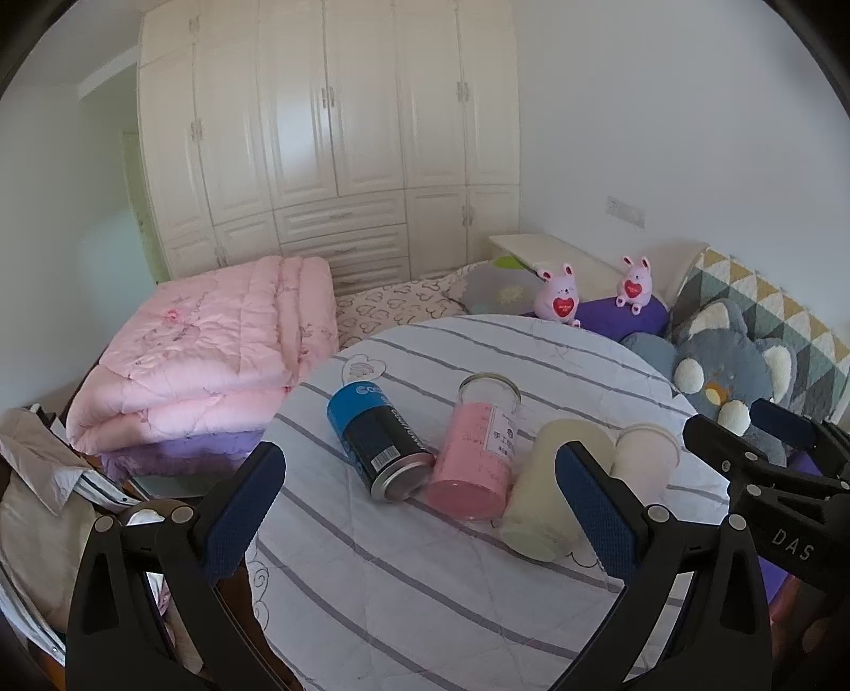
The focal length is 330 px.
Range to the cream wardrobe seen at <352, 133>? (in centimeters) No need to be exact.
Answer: Roughly 155 centimeters.
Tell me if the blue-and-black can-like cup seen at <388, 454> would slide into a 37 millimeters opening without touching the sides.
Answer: No.
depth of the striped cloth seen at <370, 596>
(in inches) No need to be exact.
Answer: Roughly 8 inches.
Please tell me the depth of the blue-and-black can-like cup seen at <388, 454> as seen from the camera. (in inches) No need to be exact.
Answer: Roughly 10 inches.
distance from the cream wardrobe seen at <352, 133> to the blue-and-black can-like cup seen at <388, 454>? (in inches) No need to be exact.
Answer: Roughly 74 inches.
